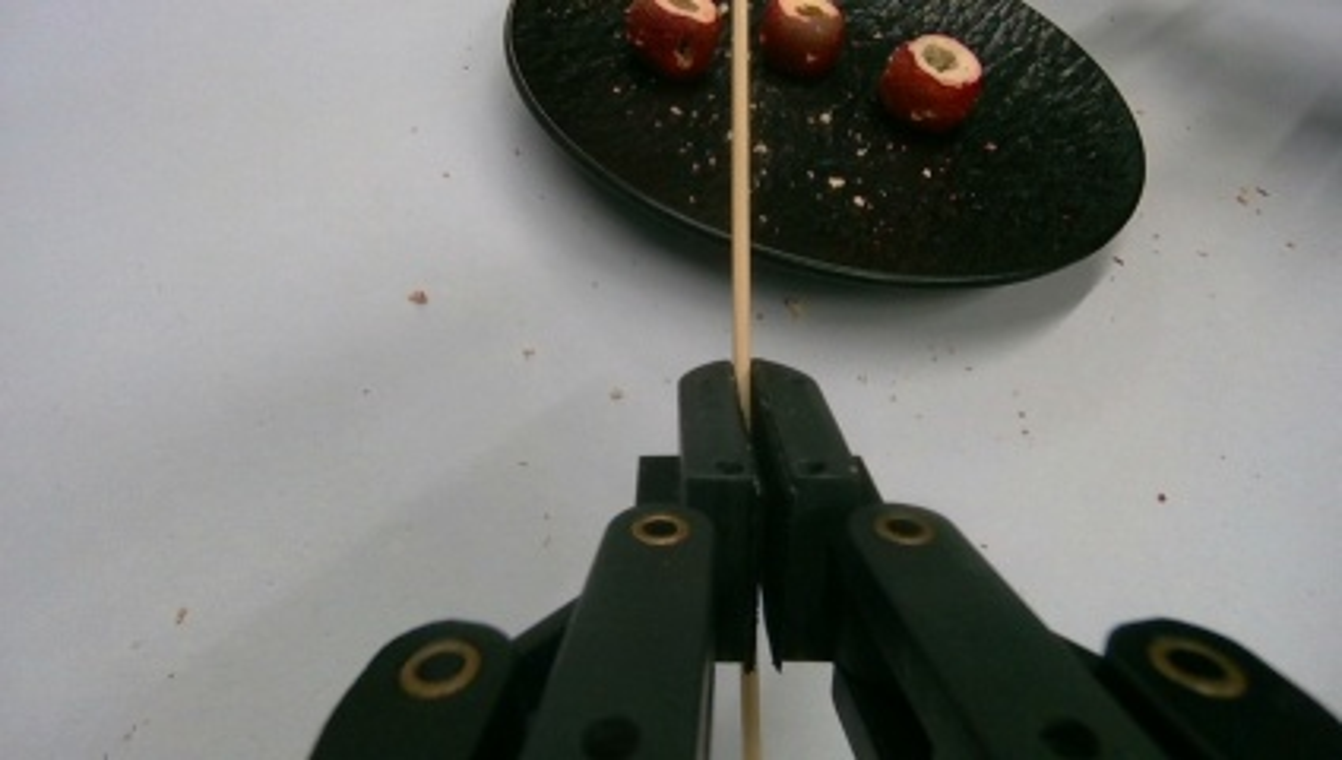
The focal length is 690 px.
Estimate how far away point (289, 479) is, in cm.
14.0
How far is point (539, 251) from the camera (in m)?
0.187
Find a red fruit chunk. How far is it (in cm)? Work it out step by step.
Position in the image: (935, 71)
Edges: (889, 61), (974, 103)
Size in pixels = sqrt((974 - 889)^2 + (103 - 61)^2) = 95 px
True size: about 3.1 cm
Distance = focal length * true size / size in pixels = 690 * 3.1 / 95 = 22.5 cm
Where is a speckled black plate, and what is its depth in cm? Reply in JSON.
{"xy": [989, 204], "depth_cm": 20.6}
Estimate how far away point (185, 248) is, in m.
0.172
